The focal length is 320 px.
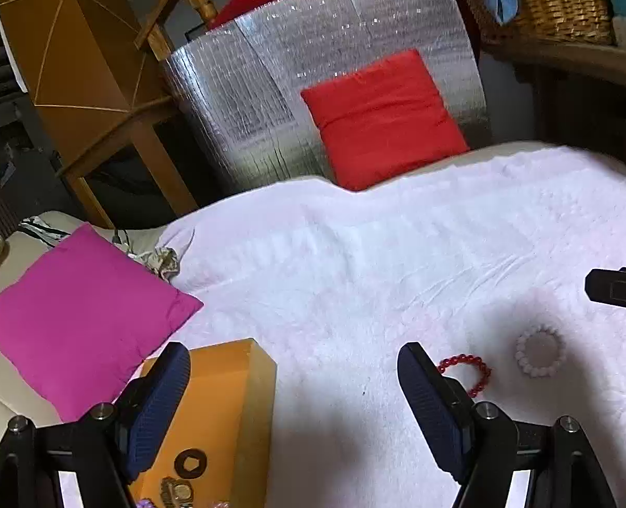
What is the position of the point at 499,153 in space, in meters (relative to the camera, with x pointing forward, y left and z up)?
(0.672, -0.470, 0.253)

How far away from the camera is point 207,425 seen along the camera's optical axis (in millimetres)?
352

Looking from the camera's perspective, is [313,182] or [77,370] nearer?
[77,370]

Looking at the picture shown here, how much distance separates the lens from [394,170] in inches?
32.10

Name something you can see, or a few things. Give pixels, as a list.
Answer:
- orange box (235, 404)

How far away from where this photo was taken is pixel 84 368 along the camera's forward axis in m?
0.434

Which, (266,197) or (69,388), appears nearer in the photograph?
(69,388)

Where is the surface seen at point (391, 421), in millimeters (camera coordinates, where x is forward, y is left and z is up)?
(287, -83, -169)

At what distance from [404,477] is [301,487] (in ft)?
0.337

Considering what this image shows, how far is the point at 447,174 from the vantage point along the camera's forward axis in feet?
2.133

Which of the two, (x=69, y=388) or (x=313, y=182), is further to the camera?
(x=313, y=182)

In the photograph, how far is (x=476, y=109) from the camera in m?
0.925

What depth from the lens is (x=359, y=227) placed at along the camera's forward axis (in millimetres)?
613

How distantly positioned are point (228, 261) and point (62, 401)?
0.465 meters

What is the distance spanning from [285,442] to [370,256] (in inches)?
12.68

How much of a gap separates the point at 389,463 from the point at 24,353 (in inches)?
24.91

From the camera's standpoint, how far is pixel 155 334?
21.45 inches

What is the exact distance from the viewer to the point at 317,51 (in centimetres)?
86.9
